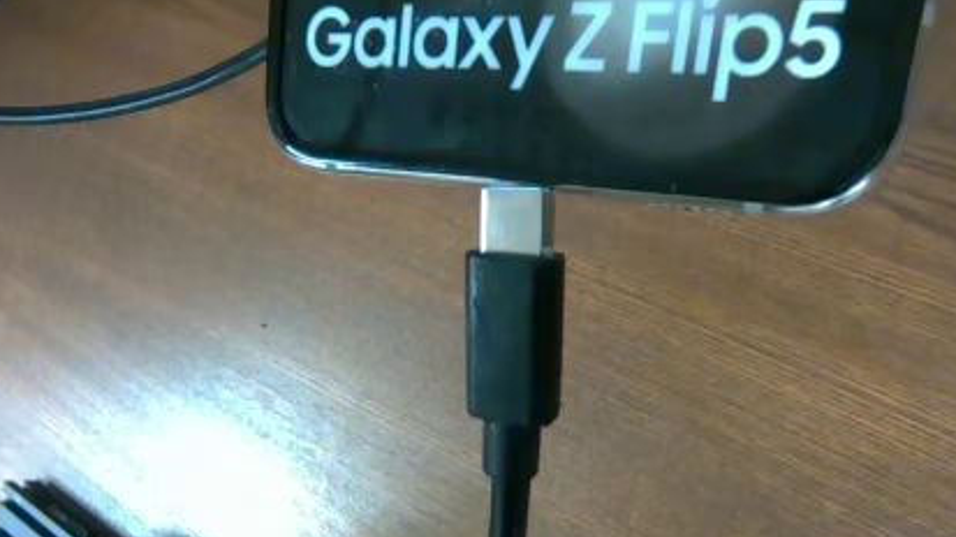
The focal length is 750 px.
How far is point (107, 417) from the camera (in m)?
0.479
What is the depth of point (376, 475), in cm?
39.4
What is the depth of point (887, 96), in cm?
6.5
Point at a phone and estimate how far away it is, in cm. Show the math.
Pixel: (686, 77)
Endpoints: (269, 82), (910, 82)
Apparent size = 910 - 269 = 641 px
Real size ≈ 6.5 cm
Depth = focal length * real size / apparent size = 750 * 6.5 / 641 = 7.6 cm
